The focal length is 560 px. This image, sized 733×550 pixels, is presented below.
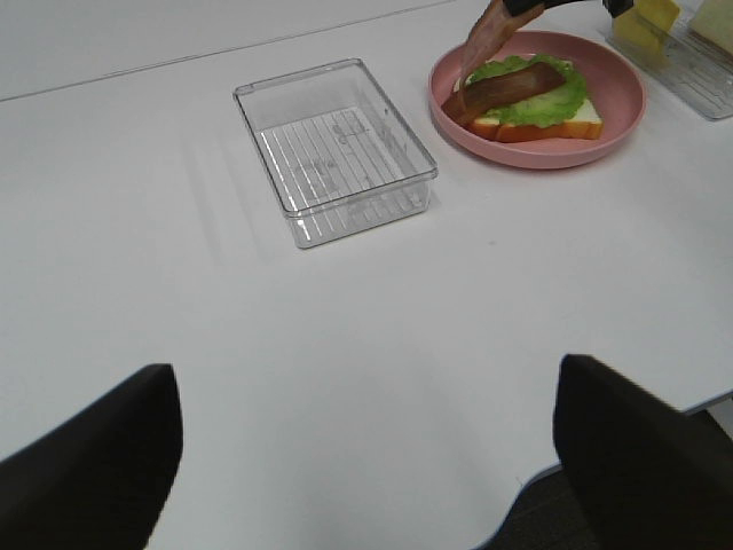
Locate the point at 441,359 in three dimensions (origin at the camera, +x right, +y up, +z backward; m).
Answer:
(0.055, -0.078, -0.403)

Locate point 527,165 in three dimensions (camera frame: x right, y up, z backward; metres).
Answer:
(0.149, 0.077, -0.519)

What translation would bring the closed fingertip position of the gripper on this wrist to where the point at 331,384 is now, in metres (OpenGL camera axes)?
(-0.023, -0.062, -0.272)

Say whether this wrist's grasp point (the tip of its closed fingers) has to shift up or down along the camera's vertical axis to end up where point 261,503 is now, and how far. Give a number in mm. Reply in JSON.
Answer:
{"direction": "down", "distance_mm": 121}

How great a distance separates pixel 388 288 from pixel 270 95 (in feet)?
0.802

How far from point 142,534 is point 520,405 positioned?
31.6cm

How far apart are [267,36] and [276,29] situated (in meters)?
0.019

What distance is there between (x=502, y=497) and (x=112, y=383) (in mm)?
271

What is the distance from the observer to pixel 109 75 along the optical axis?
661 mm

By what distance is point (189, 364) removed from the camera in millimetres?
407

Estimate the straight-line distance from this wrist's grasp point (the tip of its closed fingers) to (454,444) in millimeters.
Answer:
265

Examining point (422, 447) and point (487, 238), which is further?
point (487, 238)

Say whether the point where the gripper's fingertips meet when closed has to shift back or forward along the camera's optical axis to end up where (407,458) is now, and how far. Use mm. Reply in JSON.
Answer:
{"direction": "forward", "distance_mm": 237}

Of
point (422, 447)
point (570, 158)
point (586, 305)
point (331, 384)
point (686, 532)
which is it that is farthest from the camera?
point (570, 158)

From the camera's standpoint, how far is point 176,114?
606 mm

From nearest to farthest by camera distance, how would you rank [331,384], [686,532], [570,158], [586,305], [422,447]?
[686,532]
[422,447]
[331,384]
[586,305]
[570,158]

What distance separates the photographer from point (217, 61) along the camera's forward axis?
2.208ft

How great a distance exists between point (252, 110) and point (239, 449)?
337mm

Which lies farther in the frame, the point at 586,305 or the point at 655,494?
the point at 586,305

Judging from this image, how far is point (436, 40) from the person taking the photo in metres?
0.685

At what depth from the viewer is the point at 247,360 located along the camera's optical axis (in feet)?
1.338

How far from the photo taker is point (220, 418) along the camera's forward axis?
379mm

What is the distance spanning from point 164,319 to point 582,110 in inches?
16.56

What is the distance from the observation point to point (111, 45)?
703mm

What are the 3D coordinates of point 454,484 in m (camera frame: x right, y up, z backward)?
(0.055, -0.143, -0.347)

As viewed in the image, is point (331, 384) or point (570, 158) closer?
point (331, 384)

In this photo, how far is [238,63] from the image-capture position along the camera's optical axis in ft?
2.190
